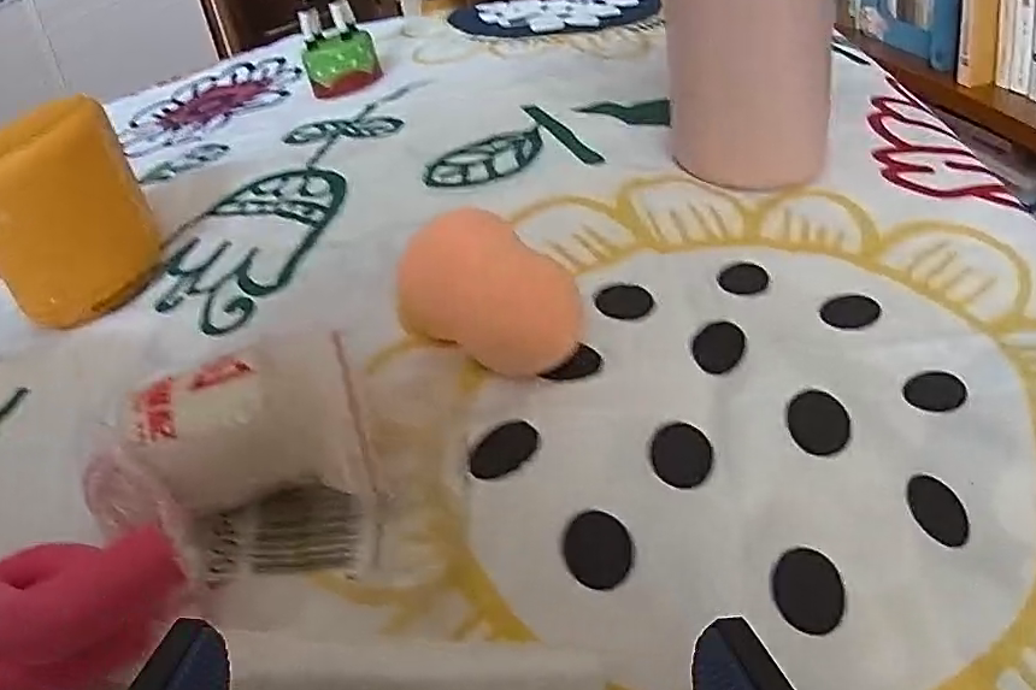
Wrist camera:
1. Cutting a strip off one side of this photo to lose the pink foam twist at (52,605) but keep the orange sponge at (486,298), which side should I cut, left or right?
left
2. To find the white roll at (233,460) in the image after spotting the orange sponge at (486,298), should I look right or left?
left
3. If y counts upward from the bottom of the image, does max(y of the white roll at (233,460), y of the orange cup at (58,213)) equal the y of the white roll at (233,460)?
no
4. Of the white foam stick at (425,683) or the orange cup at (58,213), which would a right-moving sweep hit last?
the white foam stick
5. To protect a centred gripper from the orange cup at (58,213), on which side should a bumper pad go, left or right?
left
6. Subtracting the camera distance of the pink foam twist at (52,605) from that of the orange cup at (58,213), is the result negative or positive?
positive
